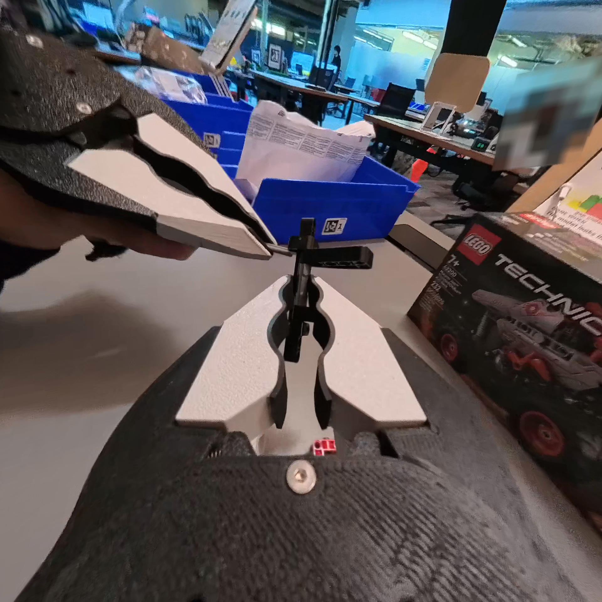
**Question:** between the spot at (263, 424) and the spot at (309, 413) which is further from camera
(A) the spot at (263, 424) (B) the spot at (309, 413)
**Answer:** B

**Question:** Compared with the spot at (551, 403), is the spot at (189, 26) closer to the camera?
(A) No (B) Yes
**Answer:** A

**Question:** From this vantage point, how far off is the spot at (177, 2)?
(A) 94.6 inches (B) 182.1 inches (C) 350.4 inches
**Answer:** B

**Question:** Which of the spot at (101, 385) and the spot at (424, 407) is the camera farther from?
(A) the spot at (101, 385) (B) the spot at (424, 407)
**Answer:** A

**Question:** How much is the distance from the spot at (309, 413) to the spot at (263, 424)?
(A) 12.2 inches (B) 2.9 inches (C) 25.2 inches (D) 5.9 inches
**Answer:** D

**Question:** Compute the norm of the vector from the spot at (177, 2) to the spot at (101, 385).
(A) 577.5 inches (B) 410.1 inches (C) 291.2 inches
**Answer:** C

